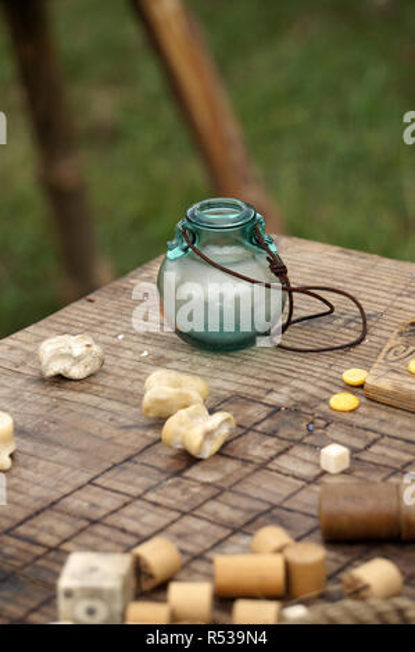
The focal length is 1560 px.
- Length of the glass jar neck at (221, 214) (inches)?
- 1.3 inches
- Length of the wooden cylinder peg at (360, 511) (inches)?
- 1.3 inches
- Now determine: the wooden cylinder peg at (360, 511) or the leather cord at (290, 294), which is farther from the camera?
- the leather cord
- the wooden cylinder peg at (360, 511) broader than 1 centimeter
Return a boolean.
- true
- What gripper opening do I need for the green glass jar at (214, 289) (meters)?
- 0.056 meters
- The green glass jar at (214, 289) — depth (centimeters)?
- 73.9 centimeters
